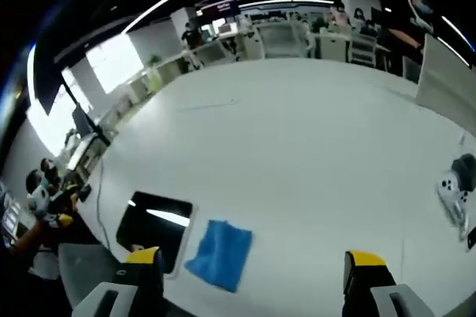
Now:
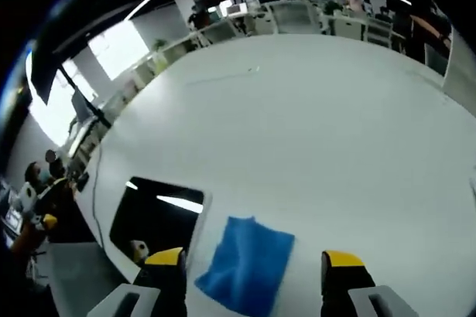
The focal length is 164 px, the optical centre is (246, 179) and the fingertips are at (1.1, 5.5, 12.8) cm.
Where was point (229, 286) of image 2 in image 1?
[208, 267]
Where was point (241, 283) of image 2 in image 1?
[216, 266]
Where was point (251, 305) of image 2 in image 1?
[223, 281]
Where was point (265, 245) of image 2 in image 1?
[233, 239]
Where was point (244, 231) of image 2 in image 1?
[219, 229]
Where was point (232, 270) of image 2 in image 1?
[210, 256]
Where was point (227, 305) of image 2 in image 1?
[207, 280]
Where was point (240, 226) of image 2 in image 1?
[217, 227]
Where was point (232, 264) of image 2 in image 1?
[210, 253]
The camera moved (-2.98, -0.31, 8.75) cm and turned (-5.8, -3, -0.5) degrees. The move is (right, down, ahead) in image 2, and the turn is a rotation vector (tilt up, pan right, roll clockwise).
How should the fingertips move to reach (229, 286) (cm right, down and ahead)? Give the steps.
Match in image 1: (208, 267)
Lens distortion: too large to triangulate
Depth ≈ 15.0 cm
Right of the camera ≈ -1.9 cm
Down from the camera ≈ 11.7 cm
From the fingertips = (right, down, depth) − fingertips = (-1.9, 11.7, 15.0) − (1.1, 5.5, 12.8) = (-3.0, 6.2, 2.2) cm
Between the fingers? no
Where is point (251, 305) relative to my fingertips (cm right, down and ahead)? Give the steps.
Match in image 1: (223, 281)
Lens distortion: too large to triangulate
Depth ≈ 13.5 cm
Right of the camera ≈ 0.5 cm
Down from the camera ≈ 13.4 cm
From the fingertips = (right, down, depth) − fingertips = (0.5, 13.4, 13.5) − (1.1, 5.5, 12.8) = (-0.6, 7.9, 0.7) cm
Between the fingers? no
